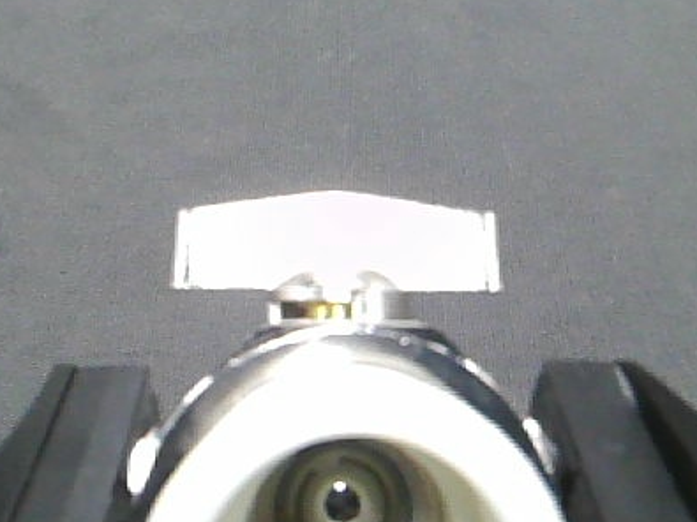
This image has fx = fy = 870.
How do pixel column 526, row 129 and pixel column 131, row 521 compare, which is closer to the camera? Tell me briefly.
Going with pixel column 131, row 521.
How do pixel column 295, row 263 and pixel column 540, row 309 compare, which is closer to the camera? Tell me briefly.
Going with pixel column 295, row 263.
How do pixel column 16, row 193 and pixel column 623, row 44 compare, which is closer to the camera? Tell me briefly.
Going with pixel column 16, row 193.
